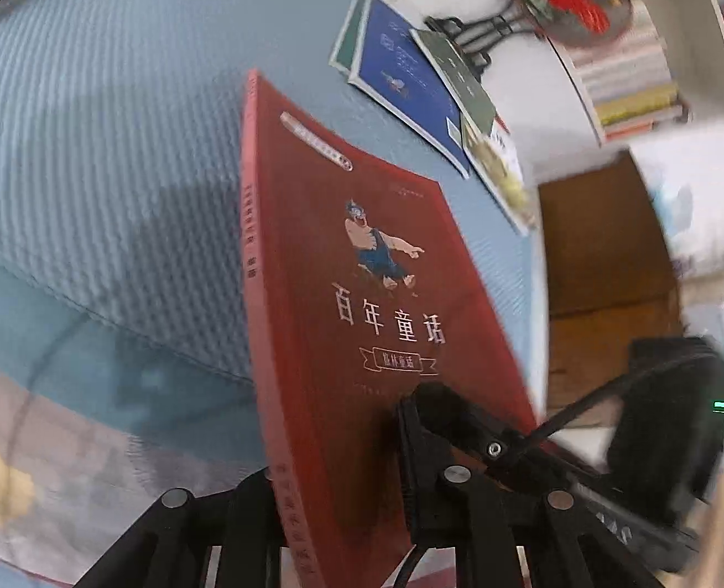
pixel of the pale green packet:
No pale green packet in this image.
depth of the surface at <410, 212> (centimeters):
20
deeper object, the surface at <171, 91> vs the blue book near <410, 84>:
blue book near <410, 84>
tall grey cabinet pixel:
Not found.
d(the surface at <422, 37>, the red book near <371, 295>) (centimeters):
36
